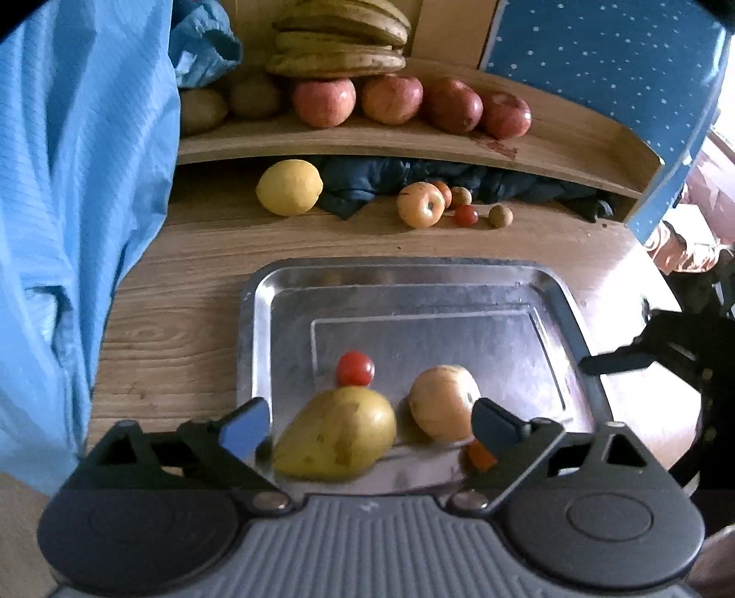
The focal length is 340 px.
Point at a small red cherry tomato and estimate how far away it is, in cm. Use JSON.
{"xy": [356, 368], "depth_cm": 22.4}
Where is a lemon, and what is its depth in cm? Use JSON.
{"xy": [289, 187], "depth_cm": 29.3}
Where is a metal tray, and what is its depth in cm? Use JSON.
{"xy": [506, 320], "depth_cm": 29.0}
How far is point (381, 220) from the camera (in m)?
0.340
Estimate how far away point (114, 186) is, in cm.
19.5
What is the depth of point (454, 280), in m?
0.301
